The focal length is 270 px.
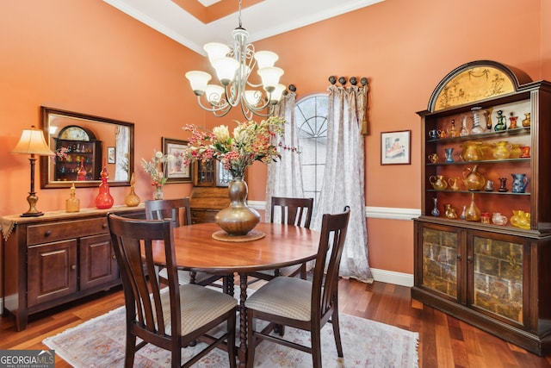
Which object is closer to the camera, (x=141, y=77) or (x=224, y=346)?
(x=224, y=346)

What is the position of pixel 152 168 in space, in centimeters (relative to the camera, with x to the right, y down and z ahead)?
(-158, -20, 350)

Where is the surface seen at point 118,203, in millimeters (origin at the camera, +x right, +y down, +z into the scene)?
(-1899, 239, 3289)

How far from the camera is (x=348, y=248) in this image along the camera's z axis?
3.29 metres

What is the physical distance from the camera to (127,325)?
4.87ft

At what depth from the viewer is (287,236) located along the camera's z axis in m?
2.06

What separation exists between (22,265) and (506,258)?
3819 millimetres

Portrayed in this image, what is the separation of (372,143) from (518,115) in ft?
4.29

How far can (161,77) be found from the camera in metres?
3.79

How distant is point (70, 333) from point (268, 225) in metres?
1.76

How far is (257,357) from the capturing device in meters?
1.85

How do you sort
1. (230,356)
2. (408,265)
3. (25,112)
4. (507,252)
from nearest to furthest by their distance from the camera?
(230,356), (507,252), (25,112), (408,265)

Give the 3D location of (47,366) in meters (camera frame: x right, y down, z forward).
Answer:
(-1.50, 1.20, 1.79)

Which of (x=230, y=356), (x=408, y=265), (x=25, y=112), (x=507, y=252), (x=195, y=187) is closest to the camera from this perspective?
(x=230, y=356)

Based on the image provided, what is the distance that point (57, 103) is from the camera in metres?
2.71

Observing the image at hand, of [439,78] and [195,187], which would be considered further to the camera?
[195,187]

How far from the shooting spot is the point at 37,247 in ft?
7.43

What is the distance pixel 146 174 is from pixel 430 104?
3.44 meters

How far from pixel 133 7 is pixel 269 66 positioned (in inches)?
92.4

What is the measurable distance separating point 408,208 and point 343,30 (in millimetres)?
2308

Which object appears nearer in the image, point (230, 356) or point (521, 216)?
point (230, 356)

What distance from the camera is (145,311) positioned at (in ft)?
4.52

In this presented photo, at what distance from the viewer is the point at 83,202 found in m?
2.95
